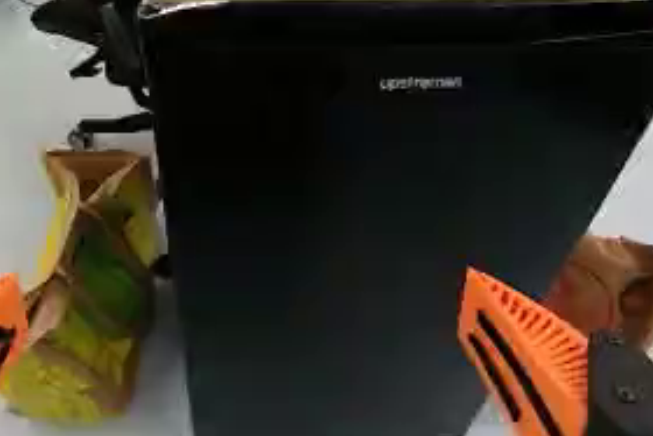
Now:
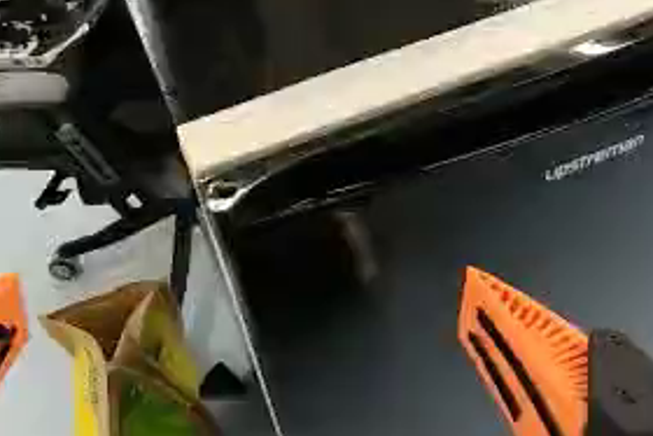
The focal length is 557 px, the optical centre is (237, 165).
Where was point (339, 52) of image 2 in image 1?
out of view
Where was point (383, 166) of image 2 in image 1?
[261, 32]
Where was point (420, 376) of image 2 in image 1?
[275, 226]
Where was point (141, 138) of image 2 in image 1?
hidden
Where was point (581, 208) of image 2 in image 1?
[411, 125]
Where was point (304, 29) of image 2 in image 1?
out of view
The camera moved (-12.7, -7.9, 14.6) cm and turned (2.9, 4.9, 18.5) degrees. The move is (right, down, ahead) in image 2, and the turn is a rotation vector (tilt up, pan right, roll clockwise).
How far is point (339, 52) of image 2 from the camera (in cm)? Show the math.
Same point in image 1: out of view, so can't triangulate
Depth ≈ 36.7 cm
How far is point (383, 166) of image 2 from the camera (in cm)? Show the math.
Same point in image 1: (261, 32)
Lens distortion: small
Without the rotation = (261, 32) rotated by (-2.9, -4.9, -18.5) degrees = (176, 68)
Disparity in x = 176 - 383 = -207 px
Pixels from centre = 176 - 237 = -61 px
Depth = (focal length * move right - pixels from centre * move ahead) / disparity = (557 * (-12.7) - (-61) * 14.6) / (-207) = (-7073.9 - (-890.6)) / (-207) = -6183.3 / (-207) = 29.9 cm
